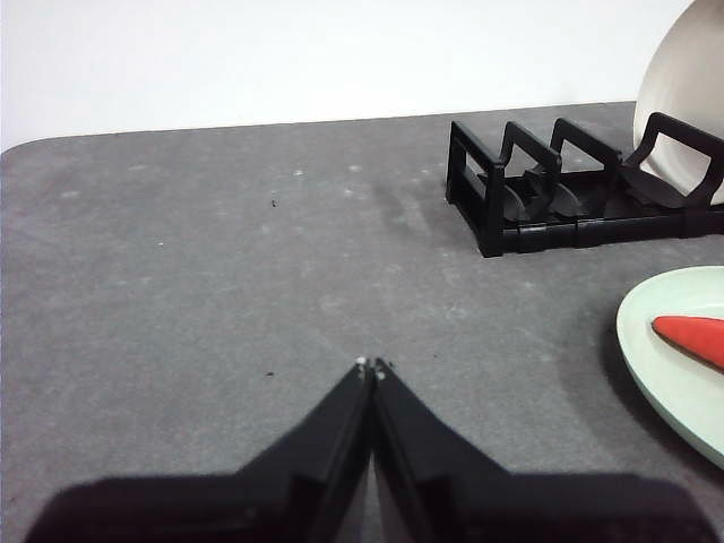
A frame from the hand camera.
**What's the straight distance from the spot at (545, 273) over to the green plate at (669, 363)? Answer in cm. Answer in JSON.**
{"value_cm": 11.3}

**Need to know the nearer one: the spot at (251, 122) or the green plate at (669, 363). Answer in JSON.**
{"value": "green plate at (669, 363)"}

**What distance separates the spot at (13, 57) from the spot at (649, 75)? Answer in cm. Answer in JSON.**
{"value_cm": 74.8}

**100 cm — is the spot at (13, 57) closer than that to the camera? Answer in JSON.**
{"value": true}

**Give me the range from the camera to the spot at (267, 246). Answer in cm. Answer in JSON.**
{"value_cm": 44.0}

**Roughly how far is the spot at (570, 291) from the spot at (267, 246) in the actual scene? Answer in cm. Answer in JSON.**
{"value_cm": 24.6}

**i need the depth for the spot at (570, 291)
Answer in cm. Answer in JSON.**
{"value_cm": 37.7}

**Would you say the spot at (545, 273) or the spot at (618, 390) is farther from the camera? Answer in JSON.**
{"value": "spot at (545, 273)"}

